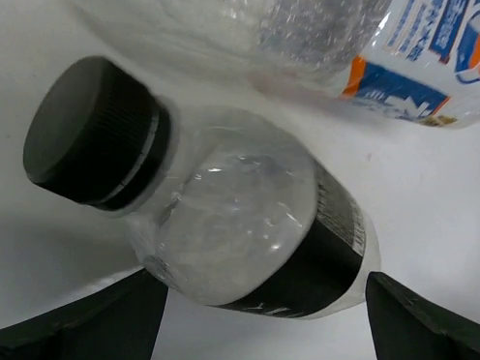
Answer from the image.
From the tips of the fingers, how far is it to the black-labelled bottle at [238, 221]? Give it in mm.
Something like 51 millimeters.

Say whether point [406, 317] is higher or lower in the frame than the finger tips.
In the frame, point [406, 317] appears lower than the finger tips.

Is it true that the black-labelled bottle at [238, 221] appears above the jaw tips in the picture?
Yes.

